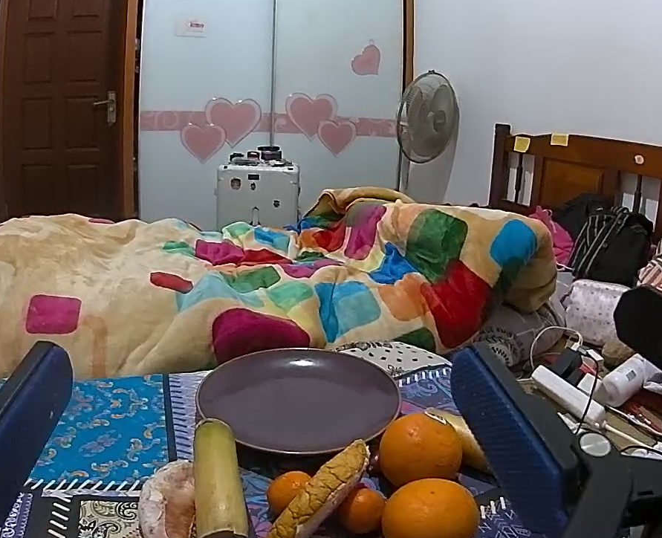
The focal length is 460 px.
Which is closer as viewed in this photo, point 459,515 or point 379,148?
point 459,515

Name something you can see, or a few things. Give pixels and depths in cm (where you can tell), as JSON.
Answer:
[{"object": "white power strip", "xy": [568, 395], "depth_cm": 73.2}, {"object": "colourful blanket", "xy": [229, 287]}, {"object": "peeled pomelo segment", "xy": [165, 507], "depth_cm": 27.2}, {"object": "pomelo wedge", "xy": [317, 500], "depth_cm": 25.9}, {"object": "empty purple plate", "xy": [297, 398], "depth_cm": 45.4}]

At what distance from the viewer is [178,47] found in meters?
1.963

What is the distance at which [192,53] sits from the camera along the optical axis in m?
1.997

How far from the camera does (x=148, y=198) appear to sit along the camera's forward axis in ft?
6.959

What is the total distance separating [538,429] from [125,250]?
40.98 inches

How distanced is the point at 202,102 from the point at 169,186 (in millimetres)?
455

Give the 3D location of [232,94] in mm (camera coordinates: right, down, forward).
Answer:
(-483, -870, 2131)

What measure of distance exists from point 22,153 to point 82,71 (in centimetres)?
64.3

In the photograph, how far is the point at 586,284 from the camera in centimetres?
104.0

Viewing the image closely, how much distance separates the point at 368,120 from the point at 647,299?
2.451 metres

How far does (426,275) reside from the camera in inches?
37.62

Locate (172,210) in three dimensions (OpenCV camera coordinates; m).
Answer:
(-0.789, -0.286, 2.179)

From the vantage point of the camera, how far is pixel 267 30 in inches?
82.18

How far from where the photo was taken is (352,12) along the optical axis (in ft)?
7.237

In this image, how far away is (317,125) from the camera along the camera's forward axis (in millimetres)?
2325

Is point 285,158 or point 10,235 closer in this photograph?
point 10,235
